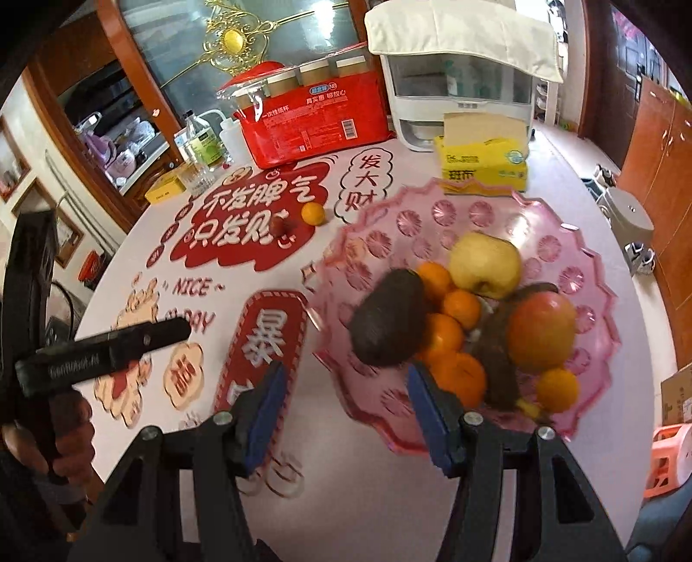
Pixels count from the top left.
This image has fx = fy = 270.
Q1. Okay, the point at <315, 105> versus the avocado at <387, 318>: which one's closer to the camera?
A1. the avocado at <387, 318>

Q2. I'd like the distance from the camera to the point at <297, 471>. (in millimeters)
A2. 205 millimeters

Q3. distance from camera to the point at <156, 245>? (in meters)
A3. 0.489 meters

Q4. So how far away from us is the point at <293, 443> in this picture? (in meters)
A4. 0.221 meters

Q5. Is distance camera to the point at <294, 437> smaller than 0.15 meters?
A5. nope

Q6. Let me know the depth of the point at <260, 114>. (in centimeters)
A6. 39.3 centimeters

